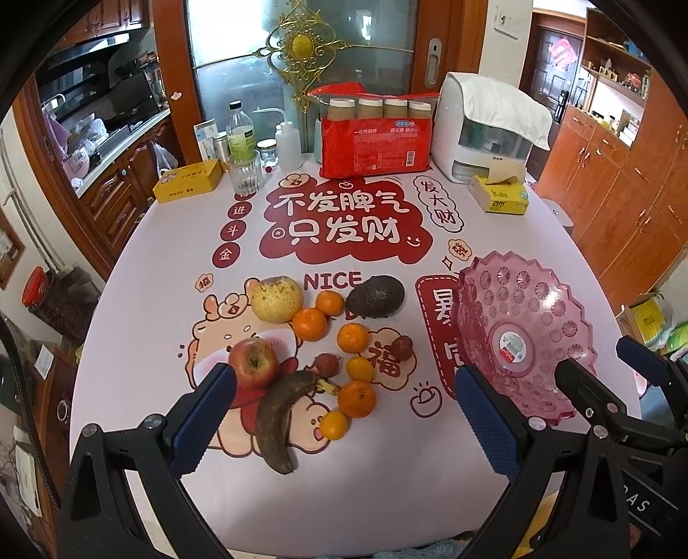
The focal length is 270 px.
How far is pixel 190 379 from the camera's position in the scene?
312mm

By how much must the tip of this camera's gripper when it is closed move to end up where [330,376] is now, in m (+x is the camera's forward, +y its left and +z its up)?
(0.184, 0.015, -0.069)

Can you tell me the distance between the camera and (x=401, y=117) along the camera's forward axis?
505 mm

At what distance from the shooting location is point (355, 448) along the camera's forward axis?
0.894ft

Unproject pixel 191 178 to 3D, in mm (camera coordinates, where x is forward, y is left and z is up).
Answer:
(540, 376, 283)

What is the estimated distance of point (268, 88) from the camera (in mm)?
540

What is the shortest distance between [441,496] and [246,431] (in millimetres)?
255

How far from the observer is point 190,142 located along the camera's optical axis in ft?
1.937

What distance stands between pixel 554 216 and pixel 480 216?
30.5 centimetres

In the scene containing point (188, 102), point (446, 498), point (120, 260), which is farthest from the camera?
point (188, 102)

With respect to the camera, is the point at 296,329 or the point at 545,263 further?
the point at 545,263

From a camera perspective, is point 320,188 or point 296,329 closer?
point 296,329

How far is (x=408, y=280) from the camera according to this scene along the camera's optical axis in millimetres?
419

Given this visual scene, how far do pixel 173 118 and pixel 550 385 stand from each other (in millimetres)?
1042

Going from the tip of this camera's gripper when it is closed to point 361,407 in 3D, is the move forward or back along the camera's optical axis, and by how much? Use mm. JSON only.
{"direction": "forward", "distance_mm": 143}

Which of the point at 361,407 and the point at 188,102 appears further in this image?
the point at 188,102

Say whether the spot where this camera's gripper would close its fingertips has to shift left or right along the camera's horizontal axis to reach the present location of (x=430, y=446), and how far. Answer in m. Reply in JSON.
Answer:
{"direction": "right", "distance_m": 0.108}

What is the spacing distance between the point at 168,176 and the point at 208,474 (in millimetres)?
708

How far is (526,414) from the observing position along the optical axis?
0.234 m

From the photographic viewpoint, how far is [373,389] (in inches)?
11.49

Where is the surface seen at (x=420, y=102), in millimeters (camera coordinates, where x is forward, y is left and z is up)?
(495, -188, 453)

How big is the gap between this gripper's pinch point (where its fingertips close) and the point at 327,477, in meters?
0.217

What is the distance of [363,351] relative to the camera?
0.348 meters

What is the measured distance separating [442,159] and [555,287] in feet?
1.407

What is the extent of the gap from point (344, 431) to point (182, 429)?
238 millimetres

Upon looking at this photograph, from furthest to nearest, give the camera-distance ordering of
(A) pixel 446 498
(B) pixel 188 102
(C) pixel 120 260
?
(B) pixel 188 102 > (C) pixel 120 260 > (A) pixel 446 498

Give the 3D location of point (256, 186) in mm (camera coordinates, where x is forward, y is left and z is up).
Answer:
(561, 201, 246)
